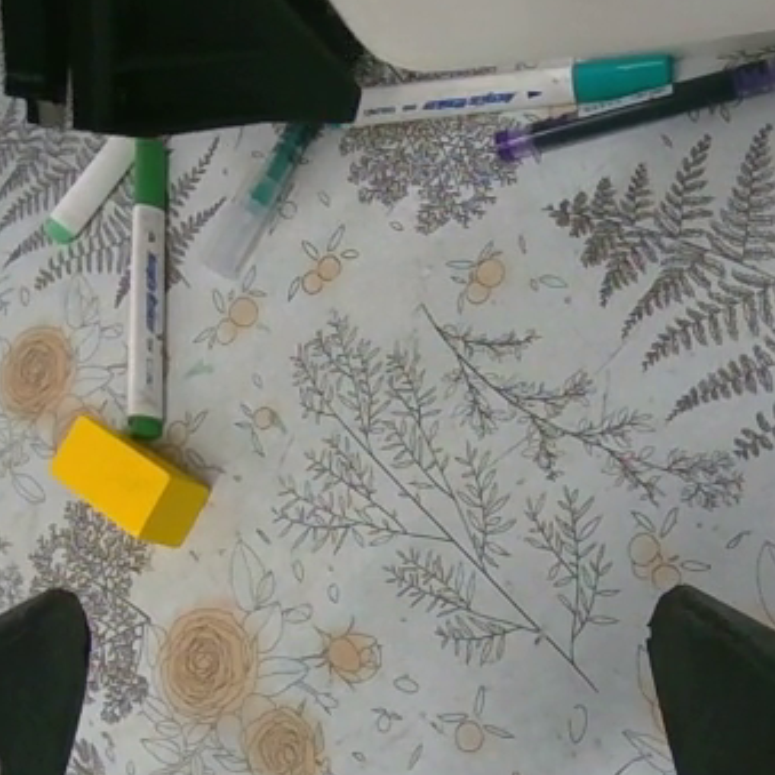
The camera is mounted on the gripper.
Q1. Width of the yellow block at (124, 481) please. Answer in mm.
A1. 27 millimetres.

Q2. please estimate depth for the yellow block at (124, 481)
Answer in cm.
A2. 34.2 centimetres.

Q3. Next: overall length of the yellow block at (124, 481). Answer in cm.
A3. 5.4 centimetres.

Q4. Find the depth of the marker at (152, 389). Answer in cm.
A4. 36.8 centimetres.

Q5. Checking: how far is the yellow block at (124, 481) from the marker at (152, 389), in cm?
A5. 4.3 centimetres.

